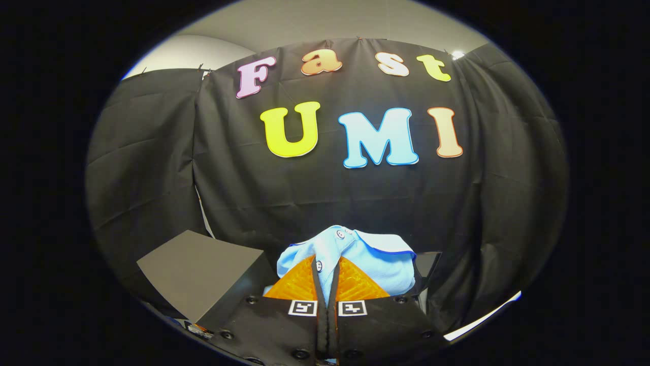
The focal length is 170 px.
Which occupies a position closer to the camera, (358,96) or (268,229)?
(358,96)

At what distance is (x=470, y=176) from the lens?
637mm

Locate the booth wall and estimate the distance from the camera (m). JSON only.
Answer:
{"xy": [356, 198], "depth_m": 0.786}

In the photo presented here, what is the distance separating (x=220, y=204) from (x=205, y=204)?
0.344 feet

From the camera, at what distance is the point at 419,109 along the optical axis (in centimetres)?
62.1

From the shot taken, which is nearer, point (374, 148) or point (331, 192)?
point (374, 148)

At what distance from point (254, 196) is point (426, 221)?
3.032 feet

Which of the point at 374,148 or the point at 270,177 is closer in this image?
the point at 374,148

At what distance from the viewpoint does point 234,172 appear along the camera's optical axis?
80.1cm

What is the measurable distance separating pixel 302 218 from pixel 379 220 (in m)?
0.399

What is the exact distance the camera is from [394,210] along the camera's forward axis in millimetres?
760

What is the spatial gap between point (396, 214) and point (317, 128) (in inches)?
24.21

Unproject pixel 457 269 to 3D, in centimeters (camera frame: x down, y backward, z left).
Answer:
(60.5, -72.8, -85.9)

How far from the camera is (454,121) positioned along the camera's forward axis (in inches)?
23.23

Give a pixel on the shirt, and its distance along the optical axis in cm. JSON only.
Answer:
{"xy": [379, 263], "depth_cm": 13.4}

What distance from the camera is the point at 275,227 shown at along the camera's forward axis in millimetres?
887

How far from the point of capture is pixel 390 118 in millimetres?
661

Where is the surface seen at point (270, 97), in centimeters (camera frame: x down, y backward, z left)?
(-57.8, -73.1, 31.6)

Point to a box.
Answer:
[197,274]

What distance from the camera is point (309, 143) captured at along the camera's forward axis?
0.770 metres
